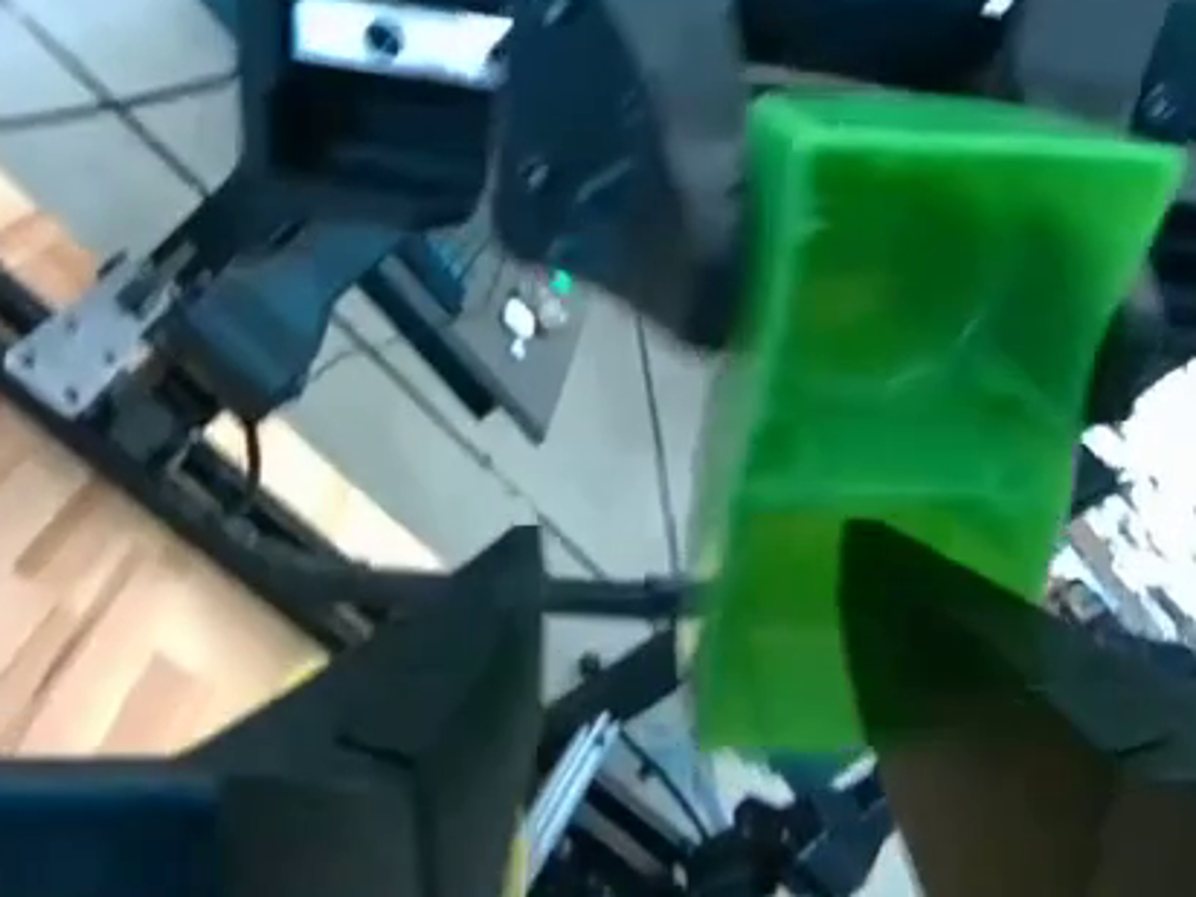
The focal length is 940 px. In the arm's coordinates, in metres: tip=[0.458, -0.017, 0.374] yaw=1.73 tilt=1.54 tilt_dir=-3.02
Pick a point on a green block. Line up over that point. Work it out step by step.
Green block: pixel (959, 213)
Where the gripper would land: (702, 559)
Error right in the image ≈ -0.017 m, ignoring height (the point only appears right of the landing spot because of the viewpoint)
Error up in the image ≈ -0.005 m, ignoring height (the point only appears above the landing spot because of the viewpoint)
Image right, in the arm's axes = (cos(yaw), sin(yaw)) = (cos(1.73), sin(1.73)) = (-0.159, 0.987)
Image up, in the arm's axes = (-sin(yaw), cos(yaw)) = (-0.987, -0.159)
Move = error right × image right + error up × image up = -0.017 × (-0.159, 0.987) + (-0.005) × (-0.987, -0.159) = (0.008, -0.016) m
Goal = tip + move = (0.458, -0.017) + (0.008, -0.016) = (0.466, -0.033) m
Length of the move = √(0.008² + (-0.016)²) = 0.018 m
Lined up already (within 0.02 m)? 0.018 < 0.02, so yes
